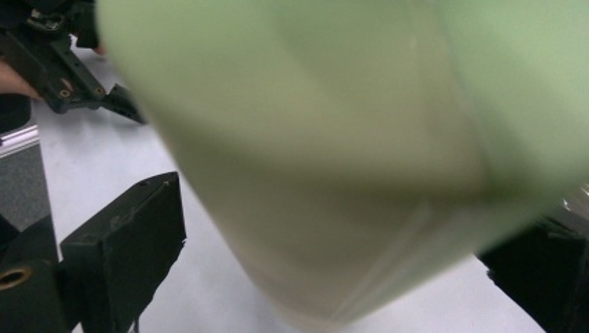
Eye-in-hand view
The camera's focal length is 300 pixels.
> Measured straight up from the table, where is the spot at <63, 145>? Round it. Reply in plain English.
Its height is 0 centimeters.
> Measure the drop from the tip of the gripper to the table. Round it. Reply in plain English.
I'd estimate 10 centimeters.
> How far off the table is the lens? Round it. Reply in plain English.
It's 20 centimeters up.
